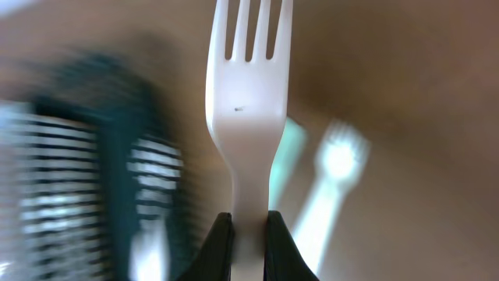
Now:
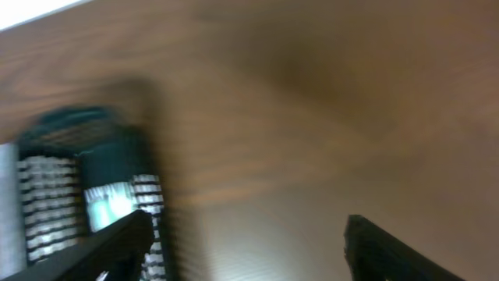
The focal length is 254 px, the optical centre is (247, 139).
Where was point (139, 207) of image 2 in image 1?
[158, 176]
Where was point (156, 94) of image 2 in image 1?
[179, 57]
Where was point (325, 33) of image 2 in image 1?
out of view
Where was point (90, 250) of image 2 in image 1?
on the gripper
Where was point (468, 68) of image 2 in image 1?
out of view
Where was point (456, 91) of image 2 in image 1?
out of view
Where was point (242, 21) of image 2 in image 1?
out of view
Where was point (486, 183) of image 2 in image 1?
out of view
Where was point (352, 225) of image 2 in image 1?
on the gripper
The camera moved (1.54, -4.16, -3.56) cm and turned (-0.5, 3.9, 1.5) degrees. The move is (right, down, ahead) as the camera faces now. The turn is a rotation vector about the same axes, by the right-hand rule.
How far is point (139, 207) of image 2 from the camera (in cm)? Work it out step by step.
In image 1: (158, 176)
Lens distortion: small
With the camera's turn undone = (158, 176) rotated by (0.5, -3.9, -1.5) degrees = (139, 177)
Parallax in y = 177 − 207 = -30 px
Pixels from centre = 177 − 139 = 38 px
Depth = (focal length × move down − pixels from centre × move ahead) / parallax = (254 × (-4.16) − 38 × (-3.56)) / (-30) = (-1056.64 − (-135.28)) / (-30) = -921.36 / (-30) = 30.7 cm
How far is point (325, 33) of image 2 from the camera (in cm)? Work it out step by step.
In image 1: out of view, so can't triangulate
Depth by eye ≈ 32.1 cm
